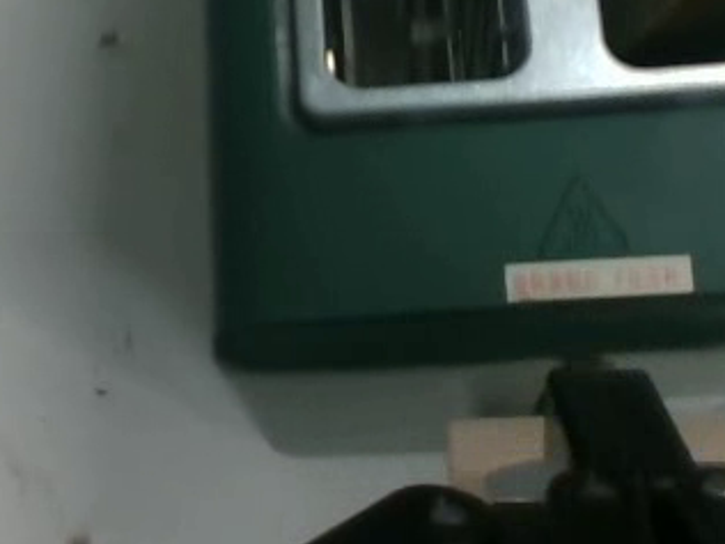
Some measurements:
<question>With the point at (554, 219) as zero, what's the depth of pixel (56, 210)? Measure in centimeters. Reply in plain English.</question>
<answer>Compared with the point at (554, 219), pixel (56, 210) is farther from the lens by 16.9 centimetres.</answer>
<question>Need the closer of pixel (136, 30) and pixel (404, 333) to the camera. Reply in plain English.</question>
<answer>Comparing how far pixel (136, 30) and pixel (404, 333) are from the camera, the nearer is pixel (404, 333).</answer>
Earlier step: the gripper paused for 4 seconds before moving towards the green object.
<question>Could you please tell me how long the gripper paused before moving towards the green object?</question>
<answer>The gripper paused for 4 seconds.</answer>
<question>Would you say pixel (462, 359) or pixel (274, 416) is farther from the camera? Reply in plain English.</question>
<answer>Seen from the camera, of pixel (462, 359) and pixel (274, 416) the further one is pixel (274, 416).</answer>
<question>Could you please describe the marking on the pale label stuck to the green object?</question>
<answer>The label has a row of blurry reddish characters printed along it.</answer>
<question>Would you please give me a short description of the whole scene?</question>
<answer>A dark green object with a silvery metal panel and dark openings sits on a pale surface that has a few small dark specks. A pale label with reddish print is stuck near its lower edge. Black parts, probably of the gripper, reach in from the bottom, near a tan-coloured item.</answer>
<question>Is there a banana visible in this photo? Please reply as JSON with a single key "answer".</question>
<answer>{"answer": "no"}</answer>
